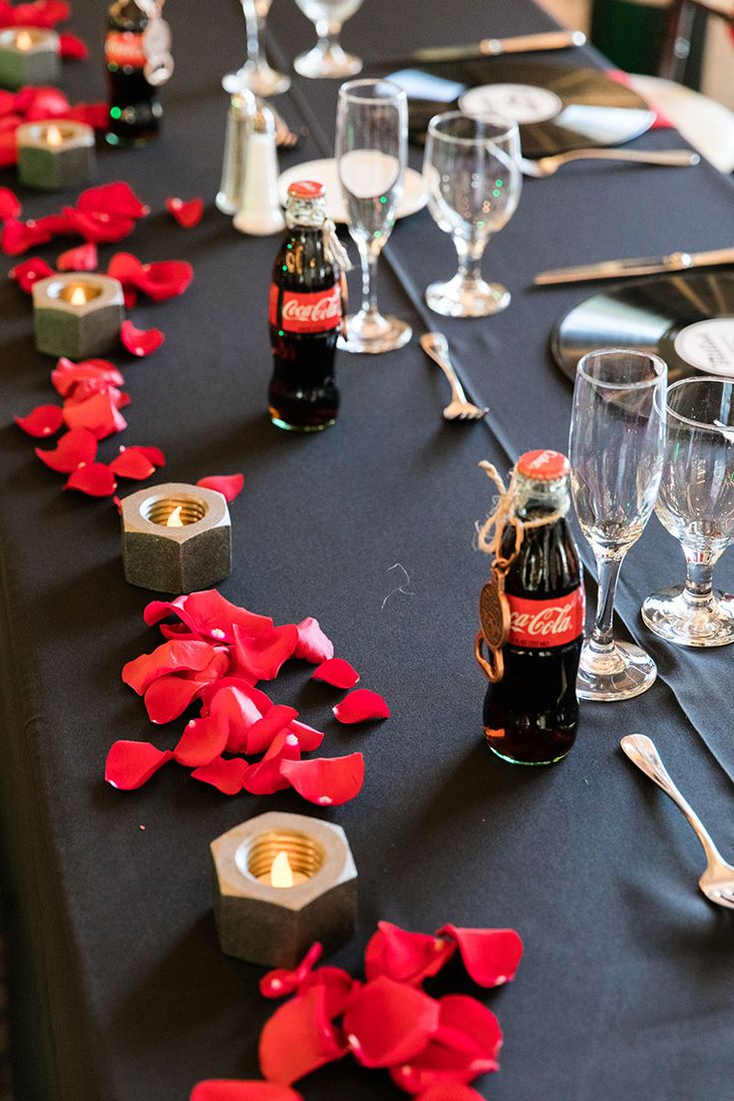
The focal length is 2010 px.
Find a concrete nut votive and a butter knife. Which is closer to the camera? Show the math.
Concrete nut votive: at (283, 904), depth ≈ 110.4 cm
Butter knife: at (495, 46), depth ≈ 221.4 cm
Compare the depths: 110.4 < 221.4
Answer: concrete nut votive
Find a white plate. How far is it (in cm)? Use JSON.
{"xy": [335, 187], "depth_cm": 186.4}
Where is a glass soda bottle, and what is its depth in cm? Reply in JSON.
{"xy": [540, 624], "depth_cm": 119.8}
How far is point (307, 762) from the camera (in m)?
1.224
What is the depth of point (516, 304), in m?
1.713
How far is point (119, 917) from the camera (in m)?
1.155
